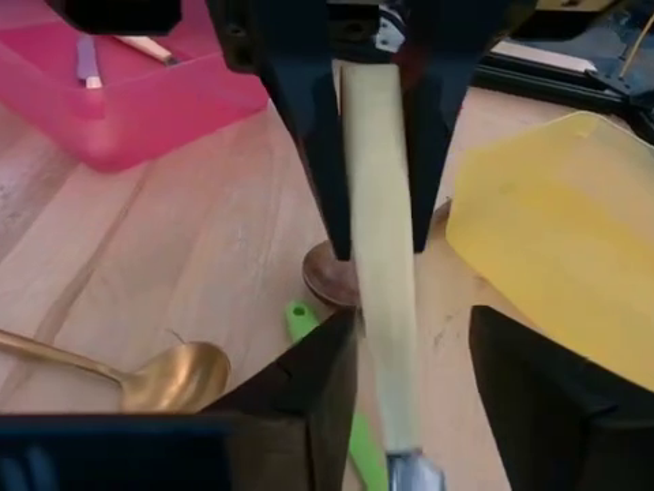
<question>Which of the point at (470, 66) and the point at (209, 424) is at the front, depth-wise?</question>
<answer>the point at (209, 424)</answer>
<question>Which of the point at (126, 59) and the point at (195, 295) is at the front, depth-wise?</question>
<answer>the point at (195, 295)</answer>
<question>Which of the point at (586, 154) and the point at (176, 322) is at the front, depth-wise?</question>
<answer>the point at (176, 322)</answer>
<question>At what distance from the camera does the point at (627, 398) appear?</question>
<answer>about 0.057 m</answer>
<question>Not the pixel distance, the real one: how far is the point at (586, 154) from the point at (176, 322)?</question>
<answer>about 0.357 m</answer>
